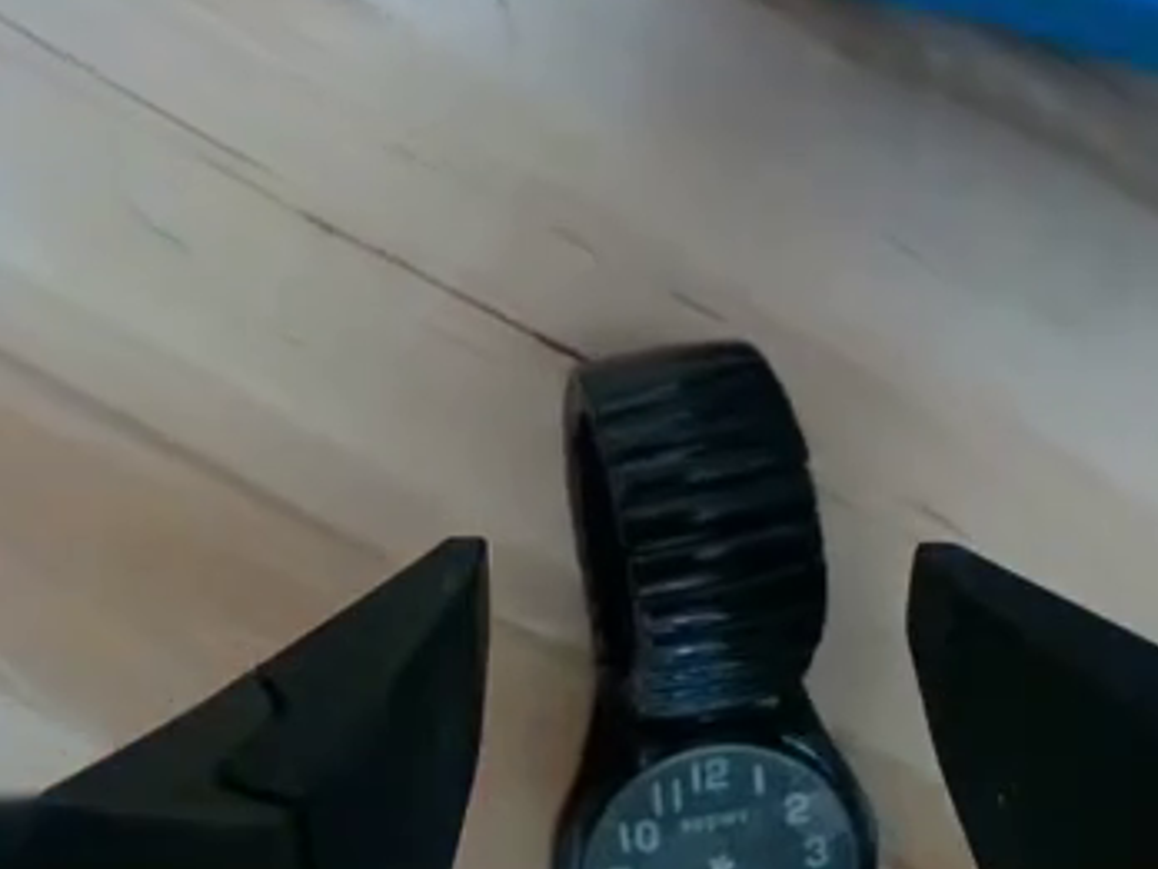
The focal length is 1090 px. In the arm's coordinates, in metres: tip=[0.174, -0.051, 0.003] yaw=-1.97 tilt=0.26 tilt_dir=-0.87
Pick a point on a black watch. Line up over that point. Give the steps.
Black watch: pixel (683, 677)
Where the gripper would land: (710, 589)
Offset right in the image ≈ -0.003 m
Offset up in the image ≈ -0.009 m
Image right, in the arm's axes = (cos(yaw), sin(yaw)) = (cos(-1.97), sin(-1.97)) = (-0.389, -0.921)
Image up, in the arm's axes = (-sin(yaw), cos(yaw)) = (0.921, -0.389)
Move = offset right × image right + offset up × image up = -0.003 × (-0.389, -0.921) + (-0.009) × (0.921, -0.389) = (-0.007, 0.006) m
Goal = tip + move = (0.174, -0.051) + (-0.007, 0.006) = (0.167, -0.045) m
Length of the move = √((-0.007)² + 0.006²) = 0.009 m
Lined up already (within 0.02 m)? 0.009 < 0.02, so yes
